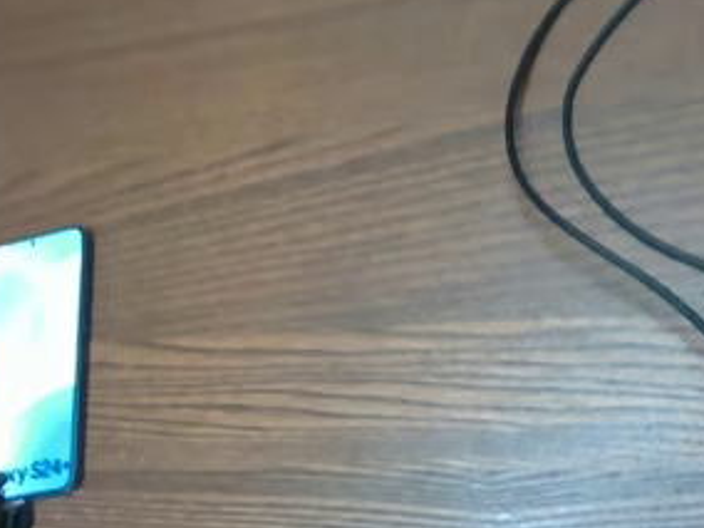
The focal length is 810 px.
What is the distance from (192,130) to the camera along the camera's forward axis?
513 millimetres

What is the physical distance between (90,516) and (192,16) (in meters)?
0.324

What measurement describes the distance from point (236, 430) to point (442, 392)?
0.368 ft

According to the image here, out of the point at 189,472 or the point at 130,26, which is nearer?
the point at 189,472

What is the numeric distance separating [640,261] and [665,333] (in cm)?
3.8

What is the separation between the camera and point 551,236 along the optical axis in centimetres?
41.0

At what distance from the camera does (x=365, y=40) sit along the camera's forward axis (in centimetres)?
49.3

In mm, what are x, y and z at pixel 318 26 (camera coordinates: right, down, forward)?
(-21, -152, 509)

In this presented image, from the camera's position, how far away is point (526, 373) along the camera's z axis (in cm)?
39.2

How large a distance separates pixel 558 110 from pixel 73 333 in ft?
1.000

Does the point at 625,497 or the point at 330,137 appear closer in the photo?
the point at 625,497

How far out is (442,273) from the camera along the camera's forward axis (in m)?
0.423

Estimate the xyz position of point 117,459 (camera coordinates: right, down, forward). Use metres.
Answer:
(-0.127, 0.106, 0.449)

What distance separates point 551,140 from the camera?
0.429 m

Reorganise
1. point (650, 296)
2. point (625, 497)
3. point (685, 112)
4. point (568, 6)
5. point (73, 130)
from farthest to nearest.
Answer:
point (73, 130)
point (568, 6)
point (685, 112)
point (650, 296)
point (625, 497)

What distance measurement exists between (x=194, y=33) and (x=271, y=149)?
0.117 metres

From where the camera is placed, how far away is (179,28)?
54.7cm

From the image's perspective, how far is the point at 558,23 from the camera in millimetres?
452

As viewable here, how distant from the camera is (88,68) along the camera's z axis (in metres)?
0.563

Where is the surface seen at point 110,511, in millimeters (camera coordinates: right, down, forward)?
(-128, 131, 441)

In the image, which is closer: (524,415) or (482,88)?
(524,415)

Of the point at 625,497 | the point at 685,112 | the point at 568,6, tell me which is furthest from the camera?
the point at 568,6

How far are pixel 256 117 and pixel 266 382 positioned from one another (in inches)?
6.57
